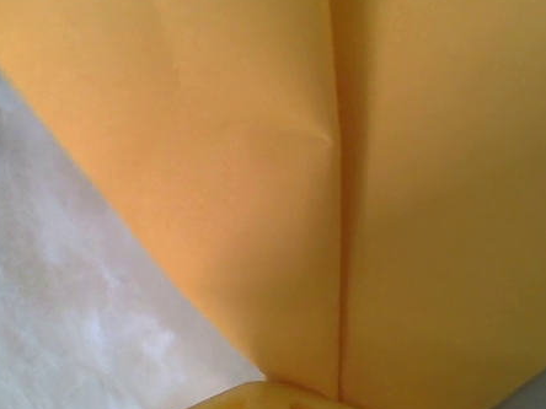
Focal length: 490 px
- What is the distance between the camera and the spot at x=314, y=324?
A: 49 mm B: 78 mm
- B
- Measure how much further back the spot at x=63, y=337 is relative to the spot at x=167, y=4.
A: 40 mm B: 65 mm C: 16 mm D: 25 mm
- B
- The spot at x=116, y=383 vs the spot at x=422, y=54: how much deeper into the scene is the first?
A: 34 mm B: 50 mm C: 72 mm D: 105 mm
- C
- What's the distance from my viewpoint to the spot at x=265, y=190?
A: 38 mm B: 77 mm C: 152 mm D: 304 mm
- B
